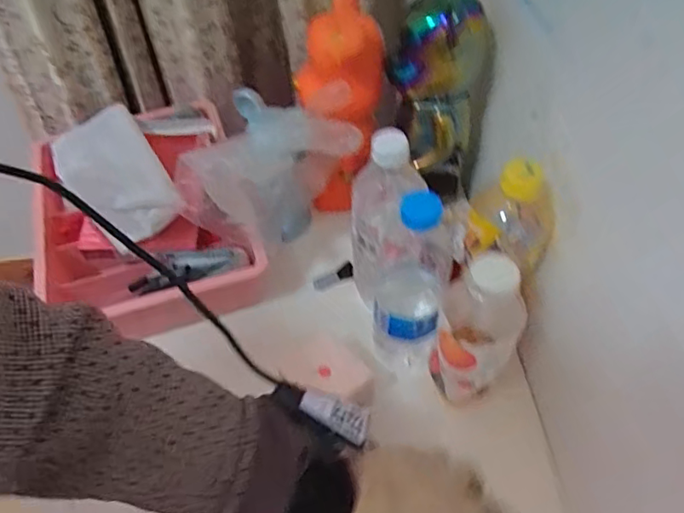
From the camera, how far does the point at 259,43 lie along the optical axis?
3.645 feet

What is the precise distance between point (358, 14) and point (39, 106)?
669mm

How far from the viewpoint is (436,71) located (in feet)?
1.908

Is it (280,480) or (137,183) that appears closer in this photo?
(280,480)

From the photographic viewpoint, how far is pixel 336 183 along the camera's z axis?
2.226 ft

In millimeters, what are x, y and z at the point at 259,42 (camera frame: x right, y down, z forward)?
(-157, -407, 1107)

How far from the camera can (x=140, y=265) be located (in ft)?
2.038

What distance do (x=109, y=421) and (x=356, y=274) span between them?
15.48 inches

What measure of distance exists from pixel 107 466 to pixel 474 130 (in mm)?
488

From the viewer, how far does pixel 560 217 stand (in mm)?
532

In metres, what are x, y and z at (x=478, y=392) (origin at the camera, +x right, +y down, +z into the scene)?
(0.128, 0.128, 0.560)

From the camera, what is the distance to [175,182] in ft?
1.969

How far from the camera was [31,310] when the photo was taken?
30.4 cm

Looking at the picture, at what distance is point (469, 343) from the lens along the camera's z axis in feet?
1.607

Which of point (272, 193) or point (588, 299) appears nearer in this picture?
point (588, 299)

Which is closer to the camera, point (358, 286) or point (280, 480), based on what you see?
point (280, 480)

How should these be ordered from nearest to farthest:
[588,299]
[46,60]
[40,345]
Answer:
1. [40,345]
2. [588,299]
3. [46,60]

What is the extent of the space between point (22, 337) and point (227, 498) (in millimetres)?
164

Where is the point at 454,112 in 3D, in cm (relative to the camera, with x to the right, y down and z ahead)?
(11.7, -15.1, 61.9)

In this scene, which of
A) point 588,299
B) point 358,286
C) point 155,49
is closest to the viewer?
point 588,299

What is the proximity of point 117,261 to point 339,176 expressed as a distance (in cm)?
26.0

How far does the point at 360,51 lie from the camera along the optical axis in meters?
0.571

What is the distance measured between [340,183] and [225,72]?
1.498 feet
